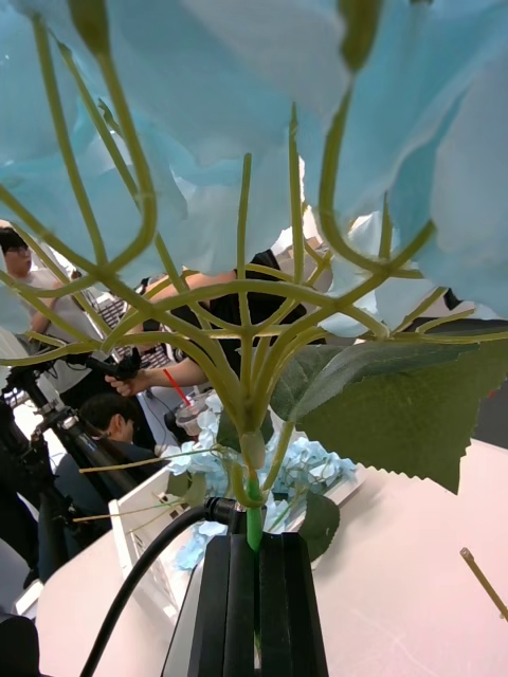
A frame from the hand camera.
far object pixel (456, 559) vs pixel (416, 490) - Pixel (416, 490).
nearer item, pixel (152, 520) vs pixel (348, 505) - Pixel (348, 505).
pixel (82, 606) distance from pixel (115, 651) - 159 mm.
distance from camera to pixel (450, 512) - 530 mm.
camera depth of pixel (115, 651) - 595 mm.
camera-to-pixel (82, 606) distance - 719 mm.
